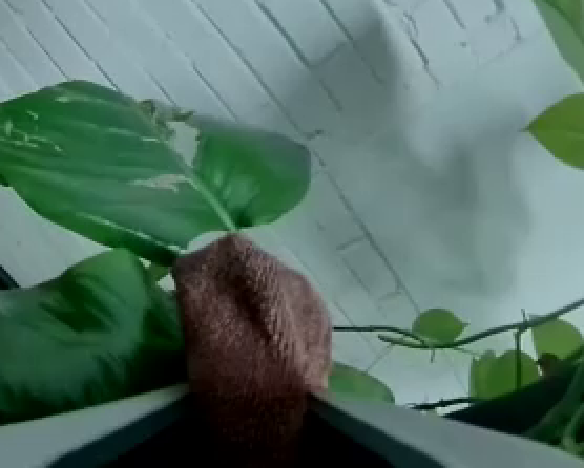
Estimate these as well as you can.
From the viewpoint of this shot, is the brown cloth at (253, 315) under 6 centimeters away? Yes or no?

No.

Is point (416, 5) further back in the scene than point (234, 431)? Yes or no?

Yes.

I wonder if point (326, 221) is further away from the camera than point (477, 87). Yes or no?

Yes.

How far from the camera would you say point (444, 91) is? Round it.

38 centimeters.

